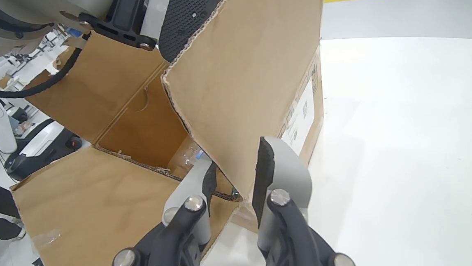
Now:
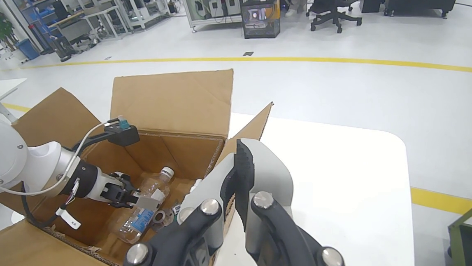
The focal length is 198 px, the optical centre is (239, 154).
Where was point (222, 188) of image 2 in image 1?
moved
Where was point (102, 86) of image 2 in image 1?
hidden
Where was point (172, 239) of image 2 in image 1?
on the gripper
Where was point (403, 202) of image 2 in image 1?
out of view
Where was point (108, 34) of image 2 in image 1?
out of view
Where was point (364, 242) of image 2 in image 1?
out of view
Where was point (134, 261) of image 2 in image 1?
on the gripper
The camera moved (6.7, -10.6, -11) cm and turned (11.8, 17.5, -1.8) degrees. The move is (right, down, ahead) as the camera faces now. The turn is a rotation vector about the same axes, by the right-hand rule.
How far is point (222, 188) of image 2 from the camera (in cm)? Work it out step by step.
Match in image 1: it moved, so can't triangulate
Estimated depth: about 10.4 cm
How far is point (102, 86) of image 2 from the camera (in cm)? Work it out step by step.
Match in image 1: hidden, so can't triangulate
Estimated depth: about 250.2 cm
